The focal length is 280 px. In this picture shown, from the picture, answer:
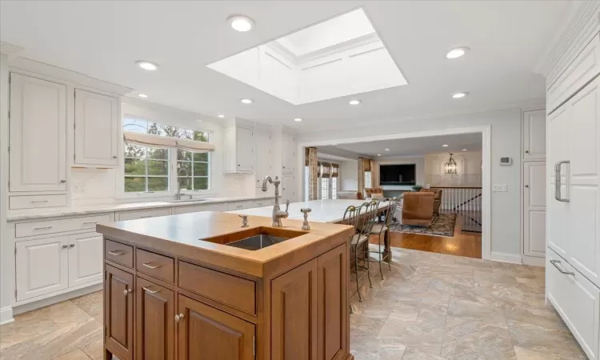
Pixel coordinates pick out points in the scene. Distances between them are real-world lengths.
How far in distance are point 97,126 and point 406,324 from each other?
372cm

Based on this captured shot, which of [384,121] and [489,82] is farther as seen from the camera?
[384,121]

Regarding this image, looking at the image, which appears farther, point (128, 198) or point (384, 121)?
point (384, 121)

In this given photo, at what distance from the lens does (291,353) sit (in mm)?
1145

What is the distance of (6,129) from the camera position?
237cm

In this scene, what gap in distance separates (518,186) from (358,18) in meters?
3.19

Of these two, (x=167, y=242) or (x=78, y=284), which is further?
(x=78, y=284)

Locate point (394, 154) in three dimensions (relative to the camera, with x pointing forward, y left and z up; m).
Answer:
(11.47, -3.86, 1.07)

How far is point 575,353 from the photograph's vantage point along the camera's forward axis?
1898 millimetres

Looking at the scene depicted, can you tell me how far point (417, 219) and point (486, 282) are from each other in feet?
12.3

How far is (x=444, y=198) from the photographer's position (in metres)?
10.4

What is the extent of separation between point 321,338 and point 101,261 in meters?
2.71

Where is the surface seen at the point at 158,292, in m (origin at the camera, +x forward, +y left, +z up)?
(1.36, 0.69, -0.55)

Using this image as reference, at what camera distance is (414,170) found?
12680mm

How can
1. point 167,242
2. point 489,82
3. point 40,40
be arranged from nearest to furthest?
point 167,242
point 40,40
point 489,82

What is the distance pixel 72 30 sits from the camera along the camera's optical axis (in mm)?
2014

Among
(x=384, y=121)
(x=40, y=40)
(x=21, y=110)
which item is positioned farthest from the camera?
(x=384, y=121)

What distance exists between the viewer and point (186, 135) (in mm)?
4598

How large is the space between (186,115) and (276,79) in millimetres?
1783

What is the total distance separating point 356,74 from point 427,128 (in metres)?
1.93

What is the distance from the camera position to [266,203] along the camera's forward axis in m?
5.19

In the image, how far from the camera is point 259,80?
325cm

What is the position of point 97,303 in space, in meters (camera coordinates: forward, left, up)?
(2.69, 1.95, -1.19)
